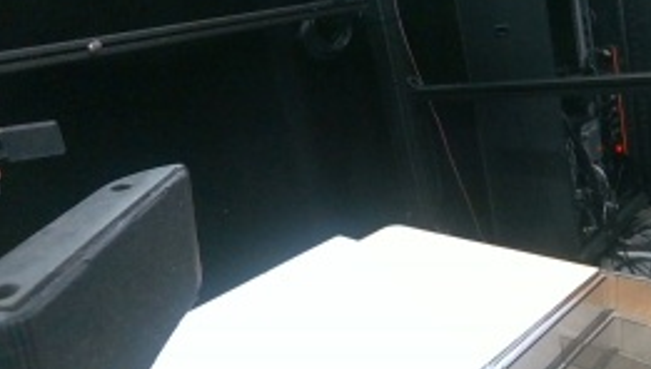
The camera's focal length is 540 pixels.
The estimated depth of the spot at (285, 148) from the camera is 1.34 meters.
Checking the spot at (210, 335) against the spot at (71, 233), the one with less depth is the spot at (71, 233).
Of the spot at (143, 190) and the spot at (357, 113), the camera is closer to the spot at (143, 190).
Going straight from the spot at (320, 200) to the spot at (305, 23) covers 0.45 meters.
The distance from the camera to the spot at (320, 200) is 1.42 meters.
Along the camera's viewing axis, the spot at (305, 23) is 1.32 meters out.
